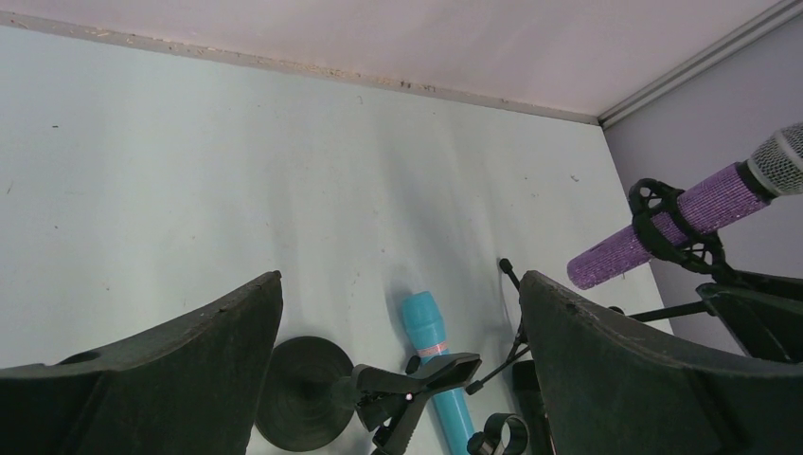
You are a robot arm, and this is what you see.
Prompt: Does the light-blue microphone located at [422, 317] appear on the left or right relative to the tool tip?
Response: right

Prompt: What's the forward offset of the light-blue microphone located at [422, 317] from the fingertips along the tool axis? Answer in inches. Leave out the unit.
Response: 5.6

